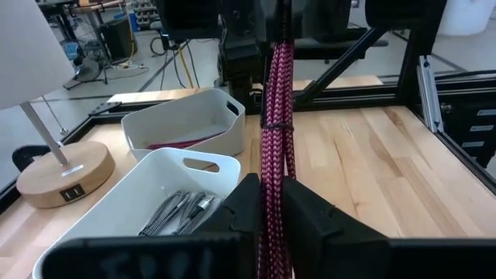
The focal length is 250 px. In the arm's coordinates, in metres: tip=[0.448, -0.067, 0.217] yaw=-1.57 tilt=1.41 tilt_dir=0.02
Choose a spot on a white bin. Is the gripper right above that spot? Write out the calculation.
White bin: at (190, 118)
Spot straight below the gripper: (273, 185)
Offset right in the image ≈ -0.145 m
Offset up in the image ≈ 0.385 m
Image right, in the arm's axes = (cos(yaw), sin(yaw)) = (cos(-1.57), sin(-1.57)) = (0.001, -1.000)
Image up, in the arm's axes = (-sin(yaw), cos(yaw)) = (1.000, 0.001)
Move = offset right · image right + offset up · image up = -0.145 · (0.001, -1.000) + 0.385 · (1.000, 0.001) = (0.385, 0.145) m
Target = tip + move = (0.448, -0.067) + (0.385, 0.145) = (0.833, 0.078) m
Distance to move = √(0.385² + 0.145²) = 0.411 m
Lined up (within 0.02 m)? 0.411 ≥ 0.02, so no
